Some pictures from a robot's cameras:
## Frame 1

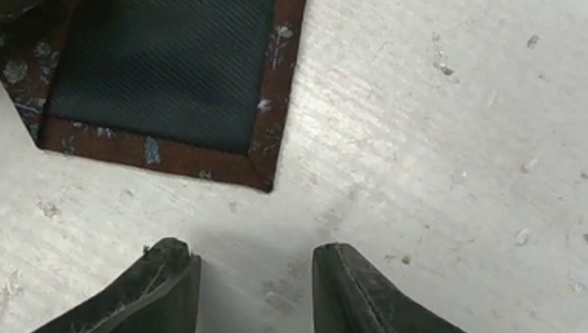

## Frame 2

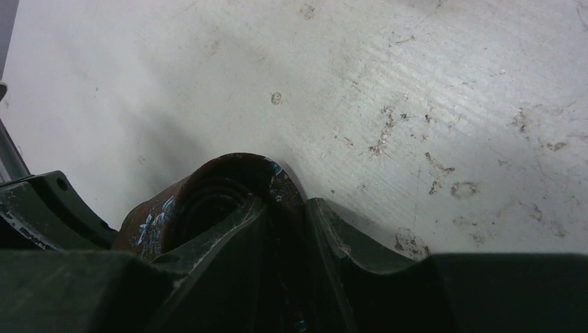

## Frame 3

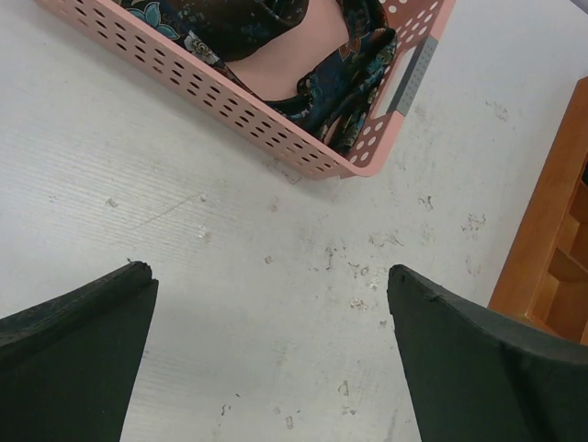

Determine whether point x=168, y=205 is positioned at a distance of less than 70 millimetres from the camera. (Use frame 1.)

no

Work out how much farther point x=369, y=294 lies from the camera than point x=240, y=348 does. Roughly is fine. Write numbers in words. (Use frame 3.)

fifty-three millimetres

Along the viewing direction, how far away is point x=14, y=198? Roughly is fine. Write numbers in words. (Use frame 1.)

one hundred sixty-one millimetres

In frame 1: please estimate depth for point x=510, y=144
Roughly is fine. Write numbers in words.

one hundred sixty millimetres

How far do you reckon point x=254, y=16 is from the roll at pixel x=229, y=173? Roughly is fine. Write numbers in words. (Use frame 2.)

ninety-one millimetres

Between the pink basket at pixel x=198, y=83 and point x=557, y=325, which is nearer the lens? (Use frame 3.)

the pink basket at pixel x=198, y=83

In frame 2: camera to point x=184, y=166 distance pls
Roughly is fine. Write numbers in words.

two hundred two millimetres

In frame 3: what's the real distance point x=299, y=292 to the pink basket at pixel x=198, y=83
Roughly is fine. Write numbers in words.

one hundred ninety-five millimetres

